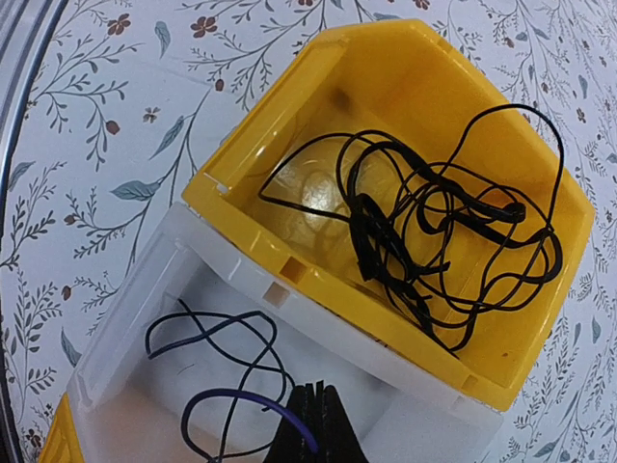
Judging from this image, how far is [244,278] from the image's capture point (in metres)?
0.10

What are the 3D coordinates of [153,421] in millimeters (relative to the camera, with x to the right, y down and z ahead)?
(-85, 105, 145)

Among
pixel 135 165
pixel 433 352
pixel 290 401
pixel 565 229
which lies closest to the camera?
pixel 290 401

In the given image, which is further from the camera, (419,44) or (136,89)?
(136,89)

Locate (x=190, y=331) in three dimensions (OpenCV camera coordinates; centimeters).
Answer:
(-6.6, 5.6, 16.8)

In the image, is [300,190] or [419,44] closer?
[419,44]

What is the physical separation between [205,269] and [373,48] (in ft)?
0.47

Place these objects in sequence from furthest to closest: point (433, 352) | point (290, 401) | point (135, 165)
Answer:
point (135, 165) > point (433, 352) > point (290, 401)

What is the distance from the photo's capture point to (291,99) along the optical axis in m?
0.14

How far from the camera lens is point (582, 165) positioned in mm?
235

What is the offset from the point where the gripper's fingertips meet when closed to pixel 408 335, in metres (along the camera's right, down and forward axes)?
(0.034, -0.014, 0.017)

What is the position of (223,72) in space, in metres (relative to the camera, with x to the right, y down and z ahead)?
(-0.053, -0.096, 0.181)

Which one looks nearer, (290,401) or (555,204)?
(290,401)

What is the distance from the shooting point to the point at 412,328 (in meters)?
0.11

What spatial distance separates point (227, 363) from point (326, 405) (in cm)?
11.0

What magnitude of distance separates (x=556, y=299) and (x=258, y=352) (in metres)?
0.16

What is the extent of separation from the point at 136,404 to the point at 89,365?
0.128ft

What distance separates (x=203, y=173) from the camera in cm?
14.1

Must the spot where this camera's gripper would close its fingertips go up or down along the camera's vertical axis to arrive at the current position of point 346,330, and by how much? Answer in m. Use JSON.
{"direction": "up", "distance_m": 0.019}

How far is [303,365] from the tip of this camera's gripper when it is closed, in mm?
88

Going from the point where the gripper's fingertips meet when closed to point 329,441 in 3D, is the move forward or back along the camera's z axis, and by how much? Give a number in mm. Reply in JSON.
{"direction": "back", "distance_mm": 30}

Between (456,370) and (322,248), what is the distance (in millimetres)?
97

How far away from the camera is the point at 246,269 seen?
0.10 meters

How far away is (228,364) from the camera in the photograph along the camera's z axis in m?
0.17

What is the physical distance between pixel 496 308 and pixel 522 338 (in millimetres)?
28

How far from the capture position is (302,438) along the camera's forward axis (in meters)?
0.07

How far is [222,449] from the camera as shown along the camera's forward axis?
6.40 inches
